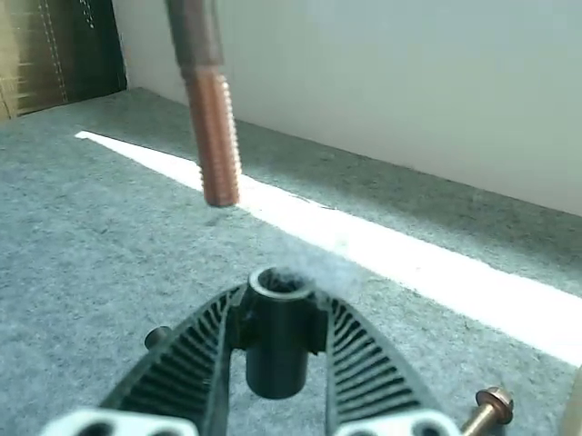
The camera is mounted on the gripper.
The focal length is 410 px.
In three-dimensional space, how far apart are the spot at (291, 418) and the sleeve at (277, 331)?
a) 0.021 m b) 0.138 m c) 0.073 m d) 0.039 m
b
Could you estimate how far the spot at (526, 273) is from the camera?
a) 0.544 m b) 0.334 m c) 0.205 m
b
Compute the depth of the sleeve at (277, 331) in camera coordinates.
a) 0.113 m b) 0.062 m c) 0.019 m d) 0.035 m
a
What's farther from the viewpoint: the spot at (291, 418) or the spot at (10, 213)?
a) the spot at (291, 418) b) the spot at (10, 213)
b
Which of these is closer to the viewer: the spot at (469, 285) or the spot at (517, 157)?
a) the spot at (469, 285) b) the spot at (517, 157)
a
Depth reading at the spot at (374, 188)?
a) 0.691 m b) 0.448 m
b
For this image, determine the depth of the spot at (168, 82).
a) 0.376 m b) 0.669 m c) 0.212 m
b
Work out how far the spot at (469, 285) is from the spot at (374, 188).
a) 0.106 m b) 0.248 m c) 0.162 m d) 0.069 m
c
